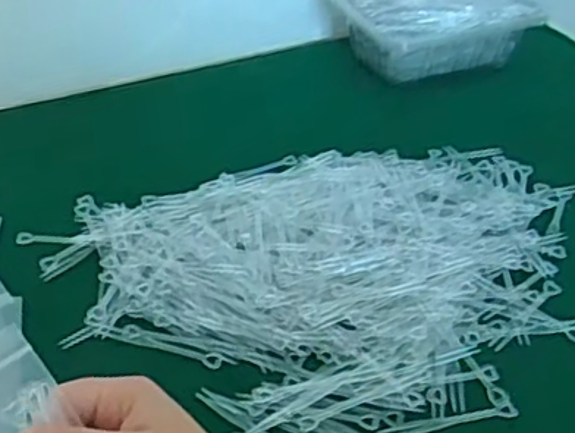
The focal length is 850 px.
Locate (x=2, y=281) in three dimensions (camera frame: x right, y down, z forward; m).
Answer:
(-0.190, 0.043, 0.553)

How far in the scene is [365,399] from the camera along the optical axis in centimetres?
50.0

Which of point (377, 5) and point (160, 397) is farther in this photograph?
point (377, 5)

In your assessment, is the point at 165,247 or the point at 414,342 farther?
the point at 165,247

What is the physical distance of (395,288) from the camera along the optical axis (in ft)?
1.857

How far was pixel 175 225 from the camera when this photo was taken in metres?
0.609

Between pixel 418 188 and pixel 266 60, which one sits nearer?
pixel 418 188

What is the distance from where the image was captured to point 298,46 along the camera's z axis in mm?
839

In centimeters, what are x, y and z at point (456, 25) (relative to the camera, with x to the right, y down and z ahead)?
(14.8, -16.7, 76.5)

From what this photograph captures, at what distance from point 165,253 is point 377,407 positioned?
18.7 cm

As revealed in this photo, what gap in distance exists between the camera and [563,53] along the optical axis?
834 millimetres

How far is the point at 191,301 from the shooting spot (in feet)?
1.833

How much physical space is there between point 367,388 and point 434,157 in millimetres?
260

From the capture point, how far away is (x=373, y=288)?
566 mm

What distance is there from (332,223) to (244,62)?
0.275 m

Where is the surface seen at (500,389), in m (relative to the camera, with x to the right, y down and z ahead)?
(0.129, 0.105, 0.513)

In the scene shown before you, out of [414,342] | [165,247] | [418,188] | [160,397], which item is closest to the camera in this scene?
[160,397]

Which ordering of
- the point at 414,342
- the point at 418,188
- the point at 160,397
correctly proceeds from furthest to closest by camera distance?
the point at 418,188 → the point at 414,342 → the point at 160,397

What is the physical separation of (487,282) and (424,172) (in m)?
0.125

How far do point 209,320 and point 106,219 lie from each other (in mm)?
126

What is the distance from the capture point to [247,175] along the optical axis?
0.667 metres

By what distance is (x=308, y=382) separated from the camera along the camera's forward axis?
0.513 meters

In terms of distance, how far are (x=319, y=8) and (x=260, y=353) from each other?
42.0 centimetres
